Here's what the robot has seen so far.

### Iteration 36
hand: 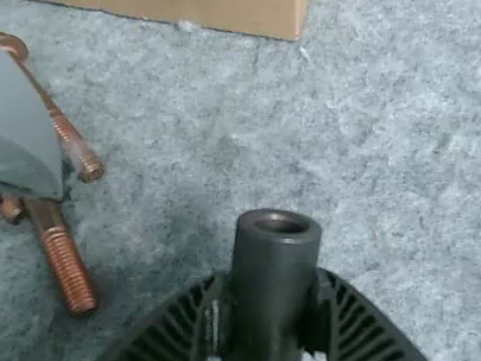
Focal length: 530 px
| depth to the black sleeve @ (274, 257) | 11.2 cm. |
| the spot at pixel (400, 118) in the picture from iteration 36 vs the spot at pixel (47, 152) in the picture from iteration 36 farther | The spot at pixel (400, 118) in the picture from iteration 36. |
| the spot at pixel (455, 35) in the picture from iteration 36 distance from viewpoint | 21.4 cm. |

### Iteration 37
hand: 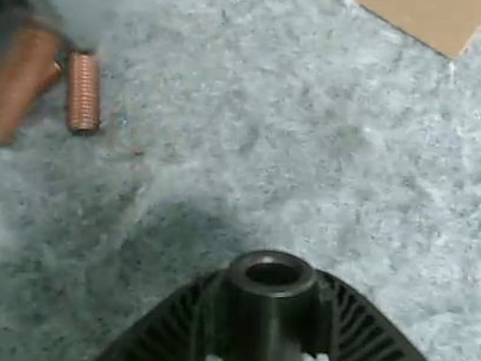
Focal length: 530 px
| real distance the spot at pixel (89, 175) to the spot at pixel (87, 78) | 3.2 cm. |
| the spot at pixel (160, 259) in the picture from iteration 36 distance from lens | 18.0 cm. |
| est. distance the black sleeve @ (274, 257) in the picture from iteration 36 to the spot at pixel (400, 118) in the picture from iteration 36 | 10.8 cm. |
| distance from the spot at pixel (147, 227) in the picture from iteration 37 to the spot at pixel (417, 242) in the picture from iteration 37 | 8.6 cm. |
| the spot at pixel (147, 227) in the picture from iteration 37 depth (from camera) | 16.7 cm. |
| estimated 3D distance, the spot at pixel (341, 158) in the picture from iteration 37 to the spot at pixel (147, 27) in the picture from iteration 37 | 8.4 cm. |
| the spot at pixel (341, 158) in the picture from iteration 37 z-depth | 18.1 cm. |
